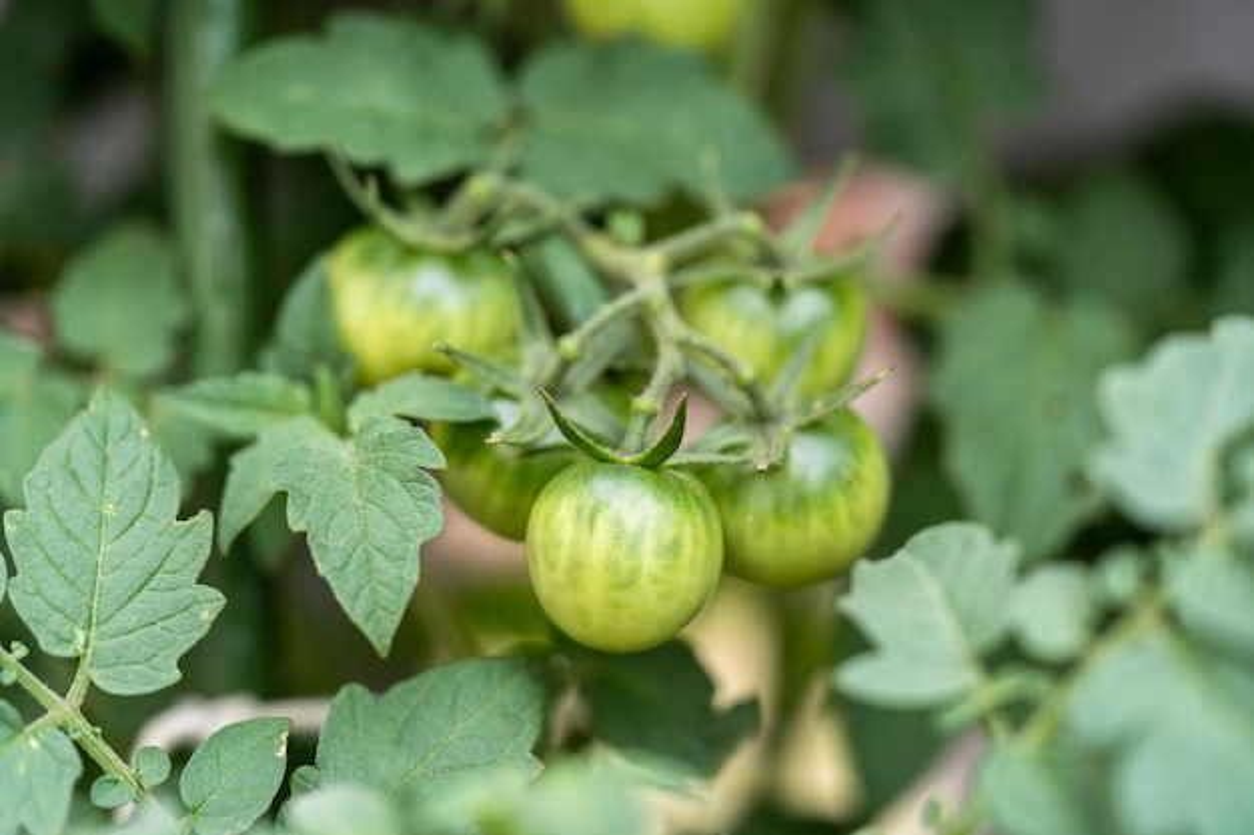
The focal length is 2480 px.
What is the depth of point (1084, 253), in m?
0.61
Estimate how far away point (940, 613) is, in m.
0.34
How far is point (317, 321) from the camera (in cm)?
42.9
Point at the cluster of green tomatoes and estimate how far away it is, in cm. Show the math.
Pixel: (654, 495)
Endpoints: (341, 335), (878, 523)
Size in the image = sqrt((878 - 341)**2 + (523 - 335)**2) = 569 px
Actual size ~ 9.2 cm
Distance = focal length * actual size / size in the image = 2480 * 9.2 / 569 = 40.1 cm
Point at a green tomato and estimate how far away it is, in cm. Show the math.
Pixel: (623, 553)
Endpoints: (527, 559), (722, 549)
Size in the image = sqrt((722 - 527)**2 + (559 - 549)**2) = 195 px
Actual size ~ 2.9 cm
Distance = focal length * actual size / size in the image = 2480 * 2.9 / 195 = 36.9 cm
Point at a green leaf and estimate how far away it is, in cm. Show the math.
Pixel: (369, 97)
Endpoints: (215, 85), (505, 107)
Size in the image = sqrt((505 - 215)**2 + (107 - 85)**2) = 291 px
Actual size ~ 5.5 cm
Distance = focal length * actual size / size in the image = 2480 * 5.5 / 291 = 46.9 cm
